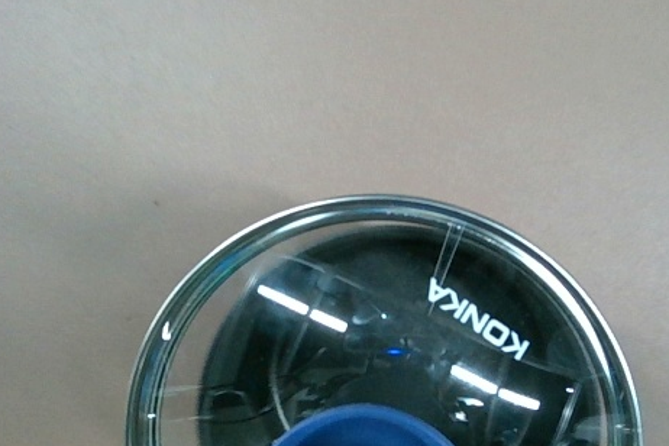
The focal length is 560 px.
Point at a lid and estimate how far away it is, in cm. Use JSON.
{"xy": [410, 307], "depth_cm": 19.2}
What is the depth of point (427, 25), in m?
0.300
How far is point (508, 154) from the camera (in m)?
0.306
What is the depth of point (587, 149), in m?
0.304
